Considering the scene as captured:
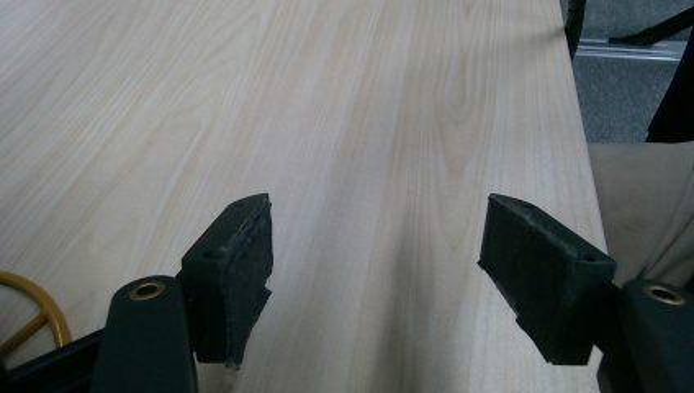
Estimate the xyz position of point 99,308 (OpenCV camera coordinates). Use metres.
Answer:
(-0.119, 0.054, 0.169)

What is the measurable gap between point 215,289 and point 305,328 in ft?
0.31

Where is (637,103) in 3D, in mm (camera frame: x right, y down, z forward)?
(857, -274, 1039)

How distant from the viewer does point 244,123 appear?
22.7 centimetres

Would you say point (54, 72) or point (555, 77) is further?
point (54, 72)

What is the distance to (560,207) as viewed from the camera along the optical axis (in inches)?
6.96

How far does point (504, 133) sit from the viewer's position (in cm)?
20.5

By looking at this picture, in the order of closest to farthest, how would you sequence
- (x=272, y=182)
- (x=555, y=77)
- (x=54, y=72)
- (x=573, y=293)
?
1. (x=573, y=293)
2. (x=272, y=182)
3. (x=555, y=77)
4. (x=54, y=72)

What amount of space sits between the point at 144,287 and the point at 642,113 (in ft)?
4.36

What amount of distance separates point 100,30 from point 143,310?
34.1 cm

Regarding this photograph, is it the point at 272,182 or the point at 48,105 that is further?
the point at 48,105

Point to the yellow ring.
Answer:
[31,308]

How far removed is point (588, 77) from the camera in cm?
111.7

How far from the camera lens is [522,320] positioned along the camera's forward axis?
0.09 meters

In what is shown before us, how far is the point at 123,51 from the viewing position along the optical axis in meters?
0.28

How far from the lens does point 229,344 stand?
2.89 inches

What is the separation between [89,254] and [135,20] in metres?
0.23

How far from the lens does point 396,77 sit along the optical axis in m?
0.24
